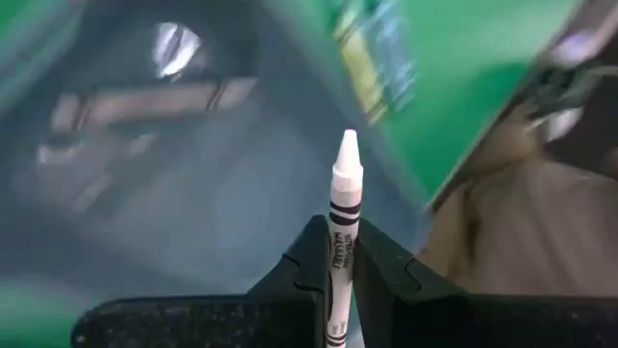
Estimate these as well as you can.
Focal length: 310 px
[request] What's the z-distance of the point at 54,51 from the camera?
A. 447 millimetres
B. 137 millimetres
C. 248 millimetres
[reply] B
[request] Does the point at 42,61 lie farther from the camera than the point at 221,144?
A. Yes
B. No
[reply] B
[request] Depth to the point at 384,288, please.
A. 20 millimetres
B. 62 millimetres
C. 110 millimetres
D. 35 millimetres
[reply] B
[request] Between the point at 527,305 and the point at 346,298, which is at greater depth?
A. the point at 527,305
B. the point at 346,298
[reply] B
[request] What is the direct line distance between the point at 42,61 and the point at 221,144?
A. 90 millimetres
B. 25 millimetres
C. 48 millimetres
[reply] A
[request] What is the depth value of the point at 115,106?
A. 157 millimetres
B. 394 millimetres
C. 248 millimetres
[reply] A
